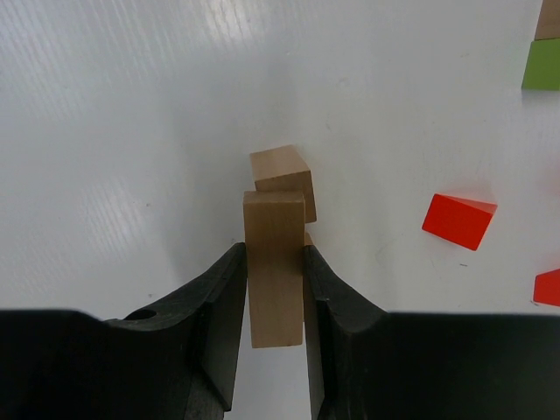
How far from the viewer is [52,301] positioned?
0.204 meters

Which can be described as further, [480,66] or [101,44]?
[480,66]

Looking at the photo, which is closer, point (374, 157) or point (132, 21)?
point (132, 21)

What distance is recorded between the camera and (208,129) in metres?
0.180

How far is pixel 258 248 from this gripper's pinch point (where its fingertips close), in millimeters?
11

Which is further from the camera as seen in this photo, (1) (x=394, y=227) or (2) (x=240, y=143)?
(1) (x=394, y=227)

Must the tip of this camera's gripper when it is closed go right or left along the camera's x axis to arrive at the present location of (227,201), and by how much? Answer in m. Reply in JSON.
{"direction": "left", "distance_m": 0.029}

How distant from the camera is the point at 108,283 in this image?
20.5 cm

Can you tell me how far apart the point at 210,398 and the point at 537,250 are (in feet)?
0.851

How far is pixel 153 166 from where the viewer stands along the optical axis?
18.3cm

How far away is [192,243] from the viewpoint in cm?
20.3

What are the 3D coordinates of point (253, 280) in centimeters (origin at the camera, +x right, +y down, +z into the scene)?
(-1.5, 3.1, 14.6)

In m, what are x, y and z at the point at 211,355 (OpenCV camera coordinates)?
(-0.017, 0.033, 0.077)

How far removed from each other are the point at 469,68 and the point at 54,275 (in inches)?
10.37

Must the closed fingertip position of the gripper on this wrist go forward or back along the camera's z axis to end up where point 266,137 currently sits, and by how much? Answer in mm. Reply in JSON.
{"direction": "forward", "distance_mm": 37}

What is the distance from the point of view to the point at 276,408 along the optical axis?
0.267m

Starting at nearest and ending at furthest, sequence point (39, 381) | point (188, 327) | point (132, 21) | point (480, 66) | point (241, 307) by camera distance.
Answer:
1. point (39, 381)
2. point (188, 327)
3. point (241, 307)
4. point (132, 21)
5. point (480, 66)

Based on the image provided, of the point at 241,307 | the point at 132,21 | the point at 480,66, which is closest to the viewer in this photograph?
the point at 241,307

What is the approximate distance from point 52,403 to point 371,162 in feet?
0.618

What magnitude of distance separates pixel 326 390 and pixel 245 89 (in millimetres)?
149

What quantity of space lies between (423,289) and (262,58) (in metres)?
0.186

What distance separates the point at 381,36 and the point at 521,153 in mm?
118

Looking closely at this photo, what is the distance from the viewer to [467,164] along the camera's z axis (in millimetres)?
210

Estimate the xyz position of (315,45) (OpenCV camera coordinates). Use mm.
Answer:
(14, -82, 172)

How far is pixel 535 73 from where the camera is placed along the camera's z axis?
18.7cm

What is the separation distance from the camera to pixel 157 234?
0.198m

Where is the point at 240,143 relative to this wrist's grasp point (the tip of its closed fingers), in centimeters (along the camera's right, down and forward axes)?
(-2.0, -5.3, 3.6)
